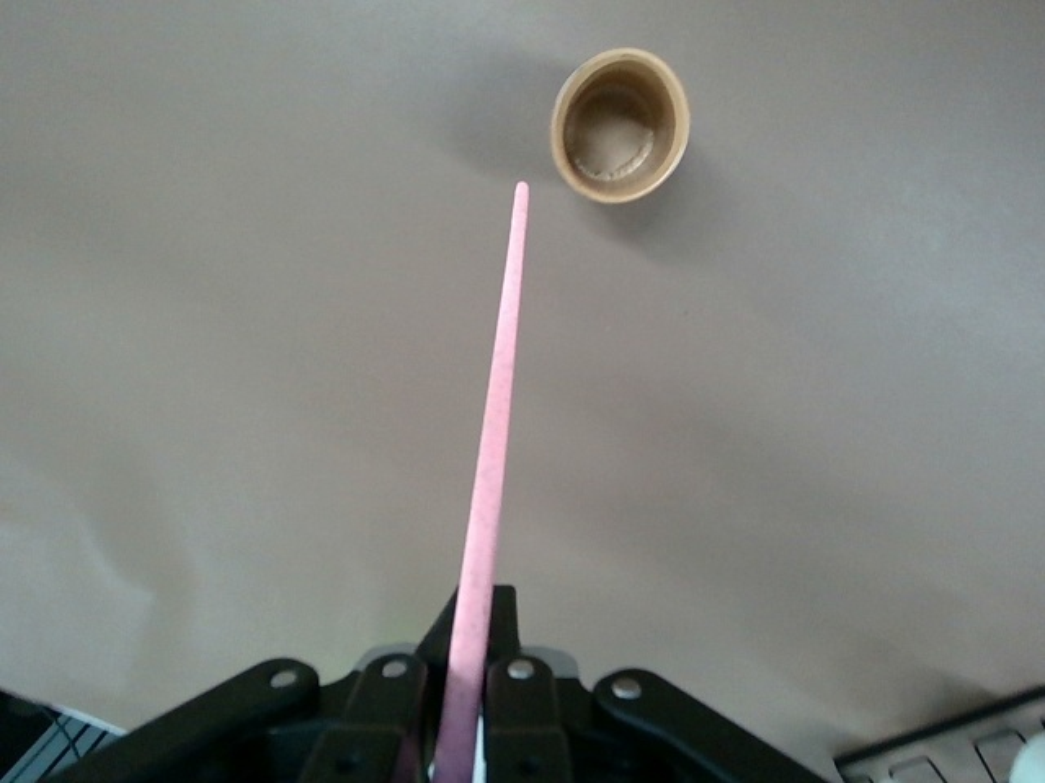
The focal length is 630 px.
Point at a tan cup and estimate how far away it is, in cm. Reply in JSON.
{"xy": [622, 110], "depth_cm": 46.8}
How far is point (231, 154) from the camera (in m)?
0.506
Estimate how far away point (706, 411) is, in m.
0.554
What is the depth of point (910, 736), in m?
0.654
